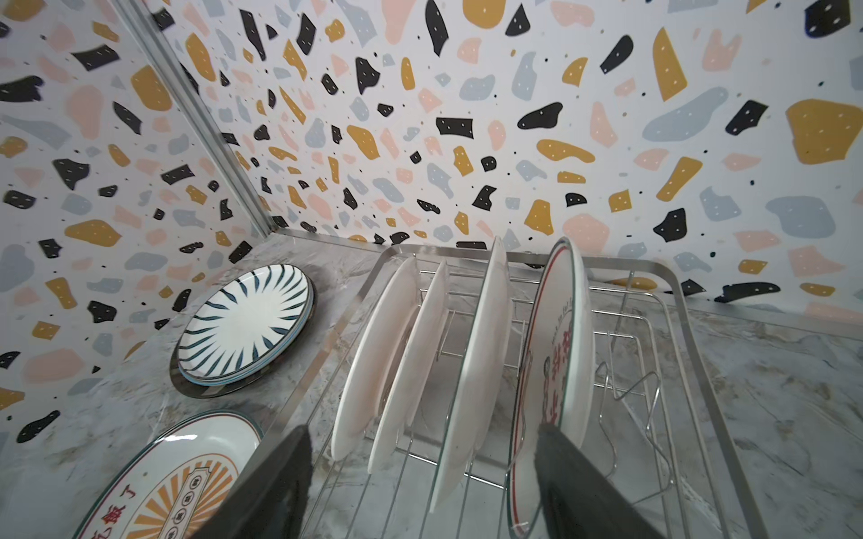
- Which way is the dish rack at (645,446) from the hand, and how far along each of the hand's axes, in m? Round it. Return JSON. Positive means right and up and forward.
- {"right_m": 0.21, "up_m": -0.18, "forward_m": 0.12}
